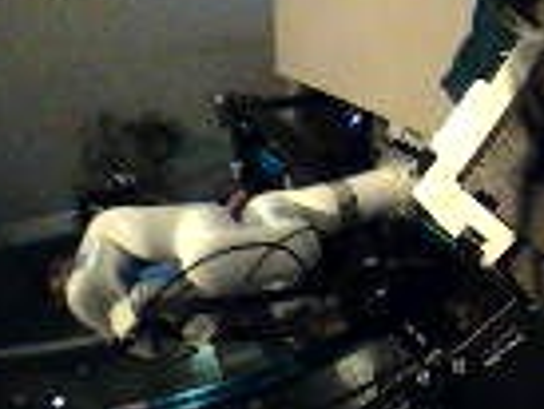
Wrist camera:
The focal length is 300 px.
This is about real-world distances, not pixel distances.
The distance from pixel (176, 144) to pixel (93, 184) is 0.76 m.
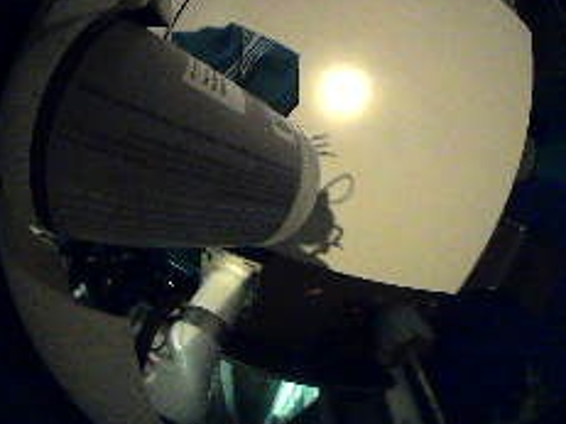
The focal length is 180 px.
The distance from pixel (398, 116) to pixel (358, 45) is 0.14 m.
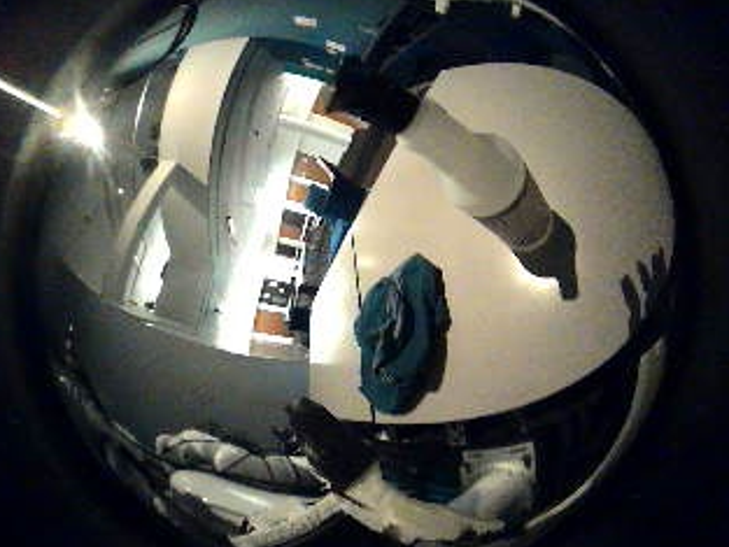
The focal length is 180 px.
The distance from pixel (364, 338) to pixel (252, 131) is 5.07 m.
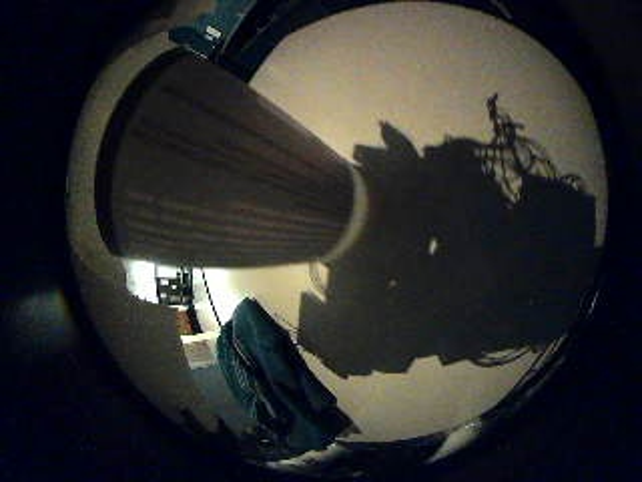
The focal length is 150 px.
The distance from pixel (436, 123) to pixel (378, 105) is 0.05 m.
